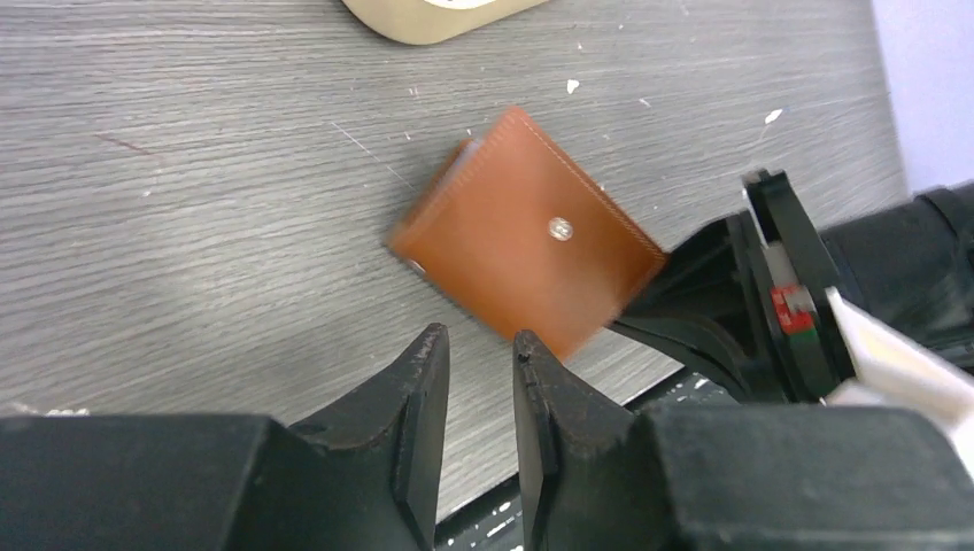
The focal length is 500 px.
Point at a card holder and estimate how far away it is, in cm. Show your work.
Pixel: (516, 235)
Edges: (462, 306), (589, 178)
Apparent size = √((589 - 462)² + (306 - 178)²) = 180 px
Physical size ≈ 7.8 cm
Depth = focal length × physical size / apparent size = 500 × 7.8 / 180 = 21.7 cm
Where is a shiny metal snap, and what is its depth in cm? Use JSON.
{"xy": [559, 229], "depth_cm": 21.2}
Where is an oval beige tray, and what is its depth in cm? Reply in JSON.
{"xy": [417, 22], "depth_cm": 20.7}
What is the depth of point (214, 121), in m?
0.188
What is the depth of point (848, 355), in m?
0.137
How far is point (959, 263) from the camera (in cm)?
14.5
